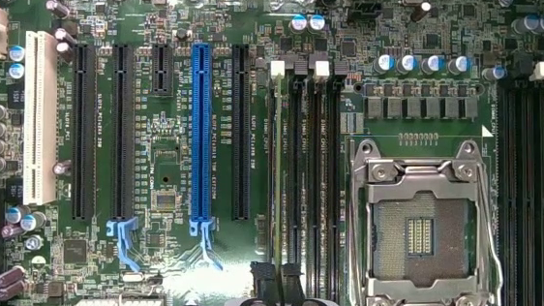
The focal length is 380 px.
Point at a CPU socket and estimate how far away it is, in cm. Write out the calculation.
Position in the image: (423, 257)
Endpoints: (347, 235), (493, 236)
Apparent size = √((493 - 347)² + (236 - 235)²) = 146 px
Actual size ≈ 7.8 cm
Distance from the camera = focal length × actual size / apparent size = 380 × 7.8 / 146 = 20.3 cm
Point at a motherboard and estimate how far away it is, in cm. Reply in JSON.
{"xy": [205, 124], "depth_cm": 19.8}
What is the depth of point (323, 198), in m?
0.20
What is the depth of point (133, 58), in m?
0.20
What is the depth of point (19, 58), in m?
0.19
